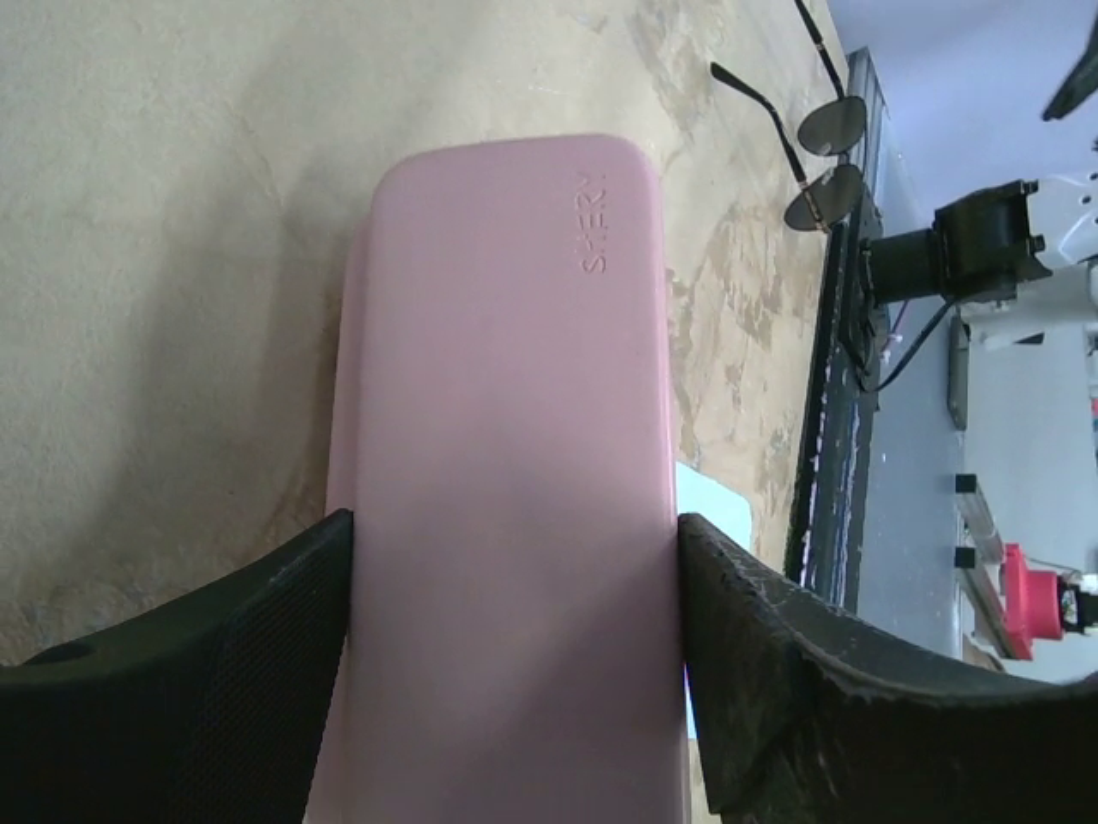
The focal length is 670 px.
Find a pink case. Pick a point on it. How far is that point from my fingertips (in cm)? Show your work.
Where the fingertips would meet: pixel (520, 530), depth ≈ 14.8 cm
Pink case: pixel (508, 690), depth ≈ 12.6 cm
Ahead = object depth - fingertip depth = 12.6 - 14.8 = -2.2 cm
Right of the fingertips ≈ -0.1 cm
Down from the fingertips ≈ 2.7 cm
Distance = √(ahead² + right² + down²) = √((-2.2)² + (-0.1)² + 2.7²) = 3.5 cm
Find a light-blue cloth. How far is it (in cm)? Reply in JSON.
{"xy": [704, 496], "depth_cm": 37.2}
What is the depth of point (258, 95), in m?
0.186
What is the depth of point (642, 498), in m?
0.133
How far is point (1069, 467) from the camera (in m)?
2.504
